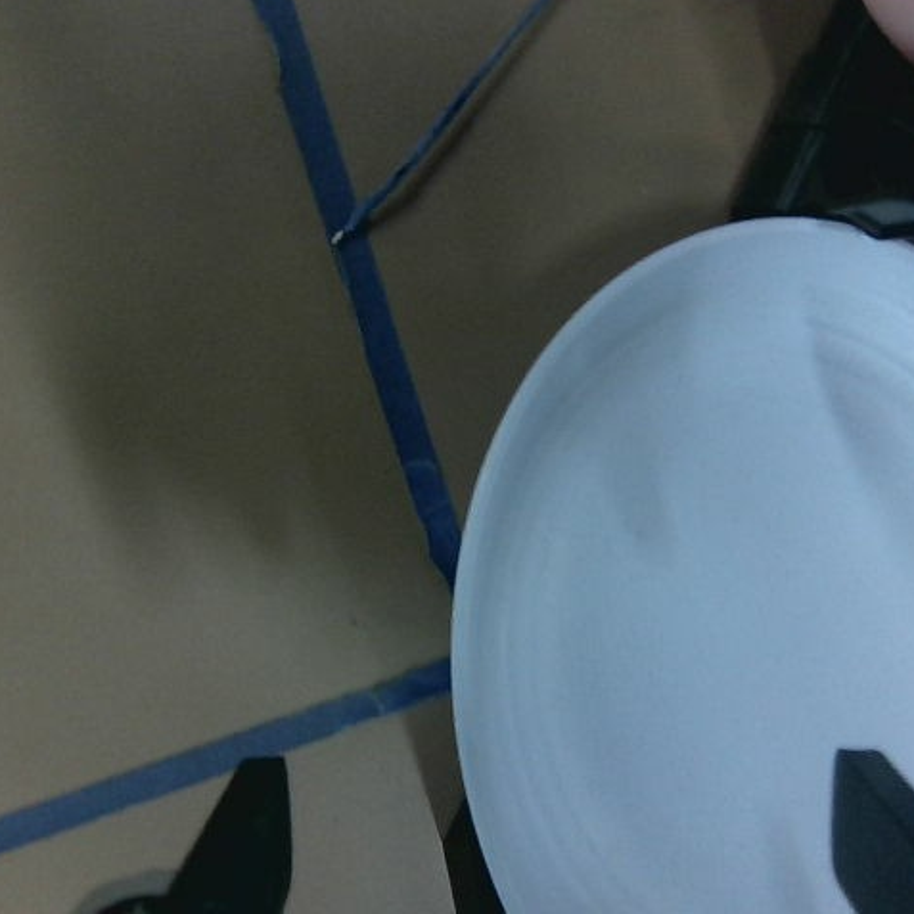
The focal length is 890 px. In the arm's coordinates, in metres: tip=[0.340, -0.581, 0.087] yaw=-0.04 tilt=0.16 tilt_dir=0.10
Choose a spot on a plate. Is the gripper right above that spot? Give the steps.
Plate: at (778, 525)
Where the gripper would land: (499, 673)
Offset right in the image ≈ 0.080 m
Offset up in the image ≈ 0.030 m
Image right, in the arm's axes = (cos(yaw), sin(yaw)) = (cos(-0.04), sin(-0.04)) = (0.999, -0.040)
Image up, in the arm's axes = (-sin(yaw), cos(yaw)) = (0.040, 0.999)
Move = offset right × image right + offset up × image up = 0.080 × (0.999, -0.040) + 0.030 × (0.040, 0.999) = (0.081, 0.027) m
Goal = tip + move = (0.340, -0.581) + (0.081, 0.027) = (0.421, -0.554) m
Distance to move = √(0.081² + 0.027²) = 0.085 m
Lined up (within 0.02 m)? 0.085 ≥ 0.02, so no
